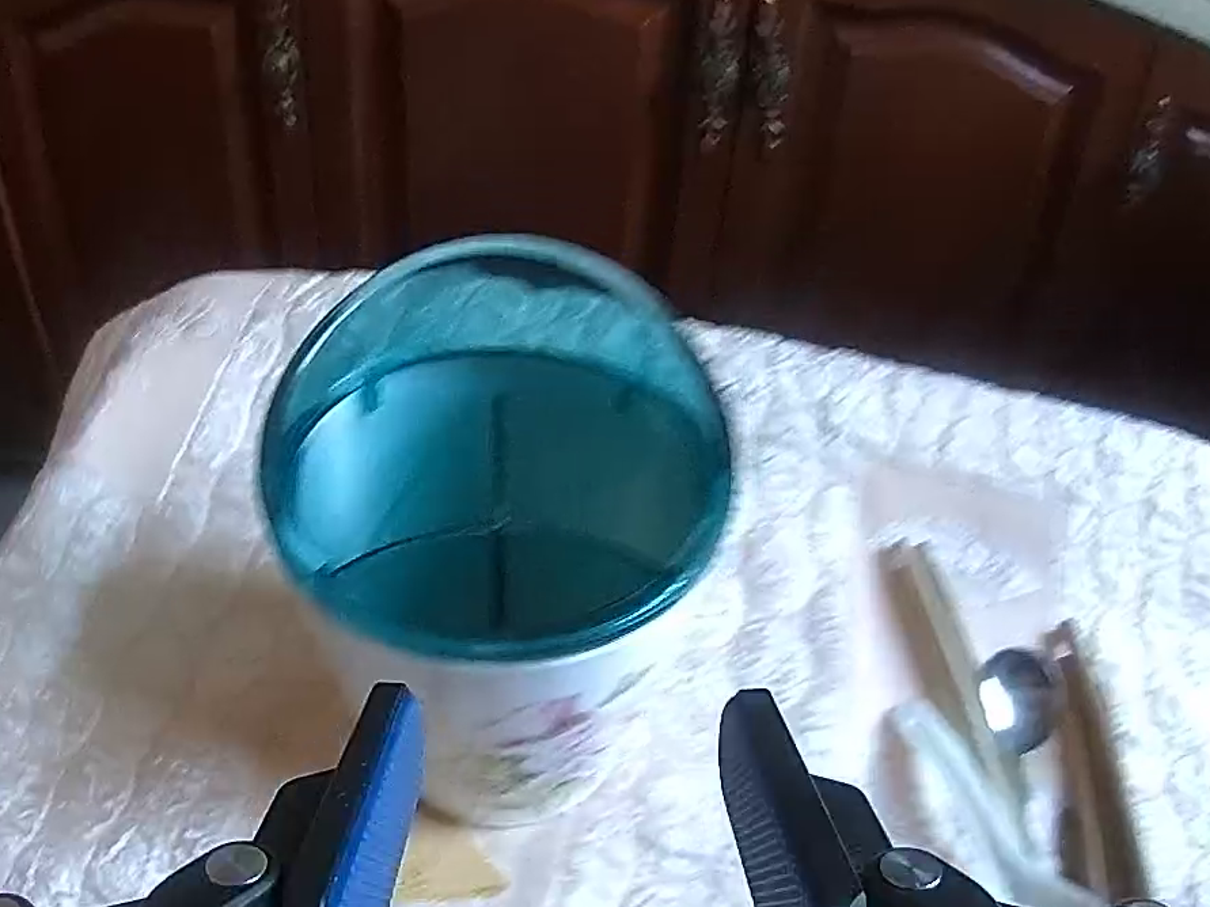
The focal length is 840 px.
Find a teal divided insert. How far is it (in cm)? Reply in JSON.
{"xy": [499, 492], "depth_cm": 24.4}
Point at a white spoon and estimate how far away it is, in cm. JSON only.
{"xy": [952, 780], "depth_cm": 26.6}
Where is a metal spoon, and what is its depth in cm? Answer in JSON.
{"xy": [1016, 695], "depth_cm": 27.8}
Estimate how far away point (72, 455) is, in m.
0.331
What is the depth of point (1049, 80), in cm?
60.0
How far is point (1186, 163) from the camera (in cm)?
61.8
